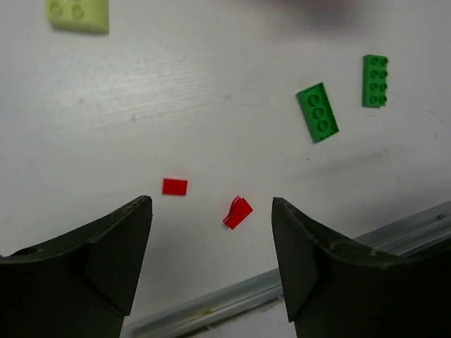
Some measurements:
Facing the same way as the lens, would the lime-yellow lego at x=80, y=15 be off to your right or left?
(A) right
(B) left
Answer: (B)
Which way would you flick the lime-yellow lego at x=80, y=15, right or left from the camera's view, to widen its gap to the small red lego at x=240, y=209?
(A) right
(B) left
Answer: (B)
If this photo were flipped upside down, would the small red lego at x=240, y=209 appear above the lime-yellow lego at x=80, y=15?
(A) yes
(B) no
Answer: (A)
